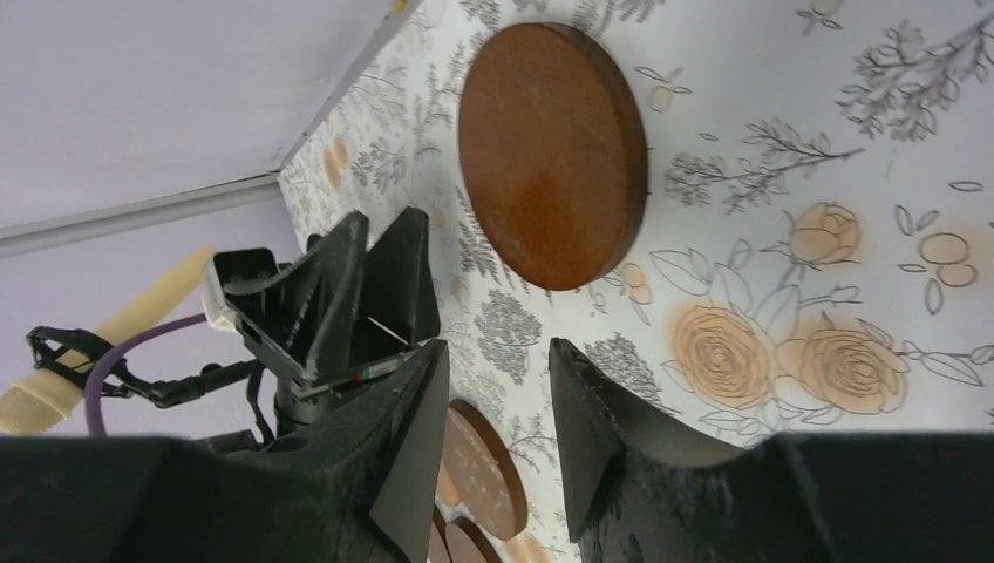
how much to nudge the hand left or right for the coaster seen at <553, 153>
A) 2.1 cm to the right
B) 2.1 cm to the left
A) 2.1 cm to the right
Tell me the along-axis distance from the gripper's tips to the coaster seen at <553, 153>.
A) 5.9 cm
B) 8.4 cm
B) 8.4 cm
